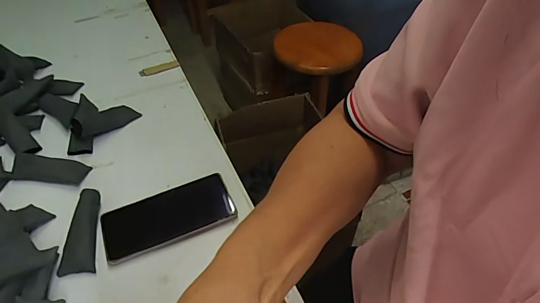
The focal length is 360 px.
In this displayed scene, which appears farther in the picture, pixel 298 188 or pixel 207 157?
pixel 207 157

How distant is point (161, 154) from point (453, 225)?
0.400m

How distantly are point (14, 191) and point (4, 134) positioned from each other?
105 mm

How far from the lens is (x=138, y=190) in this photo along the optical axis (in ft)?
1.573

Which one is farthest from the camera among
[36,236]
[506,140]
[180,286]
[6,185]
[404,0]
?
[404,0]

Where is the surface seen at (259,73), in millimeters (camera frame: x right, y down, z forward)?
(-36, -274, 1252)

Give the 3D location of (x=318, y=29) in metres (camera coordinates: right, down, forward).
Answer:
(0.144, -0.367, 1.079)

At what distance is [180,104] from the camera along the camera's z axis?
0.613 metres

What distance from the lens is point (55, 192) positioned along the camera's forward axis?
1.601 ft

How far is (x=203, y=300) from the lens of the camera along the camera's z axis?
0.521 feet

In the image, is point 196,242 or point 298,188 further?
point 196,242

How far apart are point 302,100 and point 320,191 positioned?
2.628 ft

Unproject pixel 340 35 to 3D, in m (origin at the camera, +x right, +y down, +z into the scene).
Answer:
(0.216, -0.357, 1.102)

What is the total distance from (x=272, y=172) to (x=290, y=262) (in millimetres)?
959

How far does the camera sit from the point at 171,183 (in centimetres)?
49.0

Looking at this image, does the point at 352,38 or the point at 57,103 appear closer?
the point at 57,103

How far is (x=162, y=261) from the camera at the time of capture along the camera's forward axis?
415 millimetres

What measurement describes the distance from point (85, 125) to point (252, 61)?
2.477ft

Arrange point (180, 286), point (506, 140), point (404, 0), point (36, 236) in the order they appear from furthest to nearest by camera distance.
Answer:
point (404, 0) → point (36, 236) → point (180, 286) → point (506, 140)

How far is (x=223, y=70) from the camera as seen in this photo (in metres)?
1.397

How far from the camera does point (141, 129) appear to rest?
1.849ft

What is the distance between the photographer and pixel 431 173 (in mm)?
244

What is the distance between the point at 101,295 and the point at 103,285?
0.037ft
